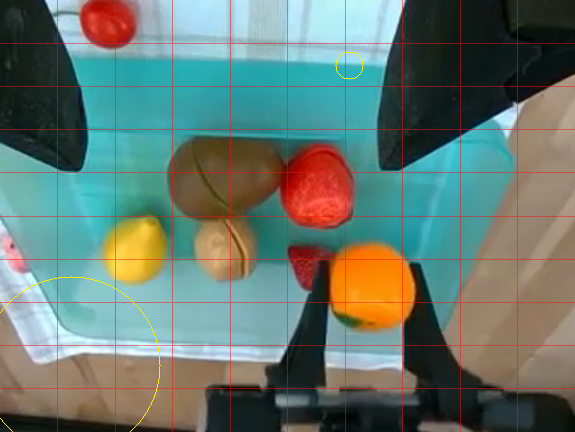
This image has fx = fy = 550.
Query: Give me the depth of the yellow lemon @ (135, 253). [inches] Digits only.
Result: 14.1
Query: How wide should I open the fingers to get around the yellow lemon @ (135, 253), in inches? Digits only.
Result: 1.6
